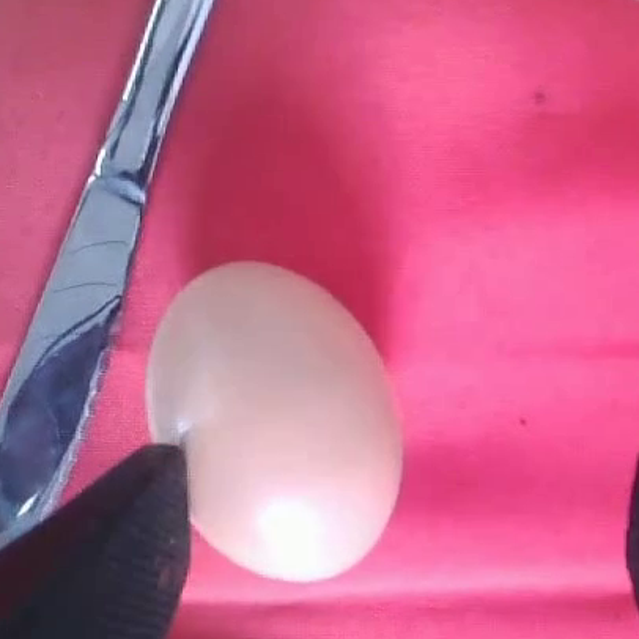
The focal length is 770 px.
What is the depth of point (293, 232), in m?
0.154
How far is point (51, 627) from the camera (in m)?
0.077
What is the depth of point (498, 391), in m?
0.161
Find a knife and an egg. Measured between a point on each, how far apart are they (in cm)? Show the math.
Knife: at (95, 269), depth ≈ 15.2 cm
Egg: at (274, 421), depth ≈ 12.7 cm
Offset in the image plane ≈ 4.6 cm
Depth offset = 15.2 - 12.7 = 2.5 cm
Total distance = √(offset in the image plane² + depth offset²) = √(4.6² + 2.5²) = 5.2 cm
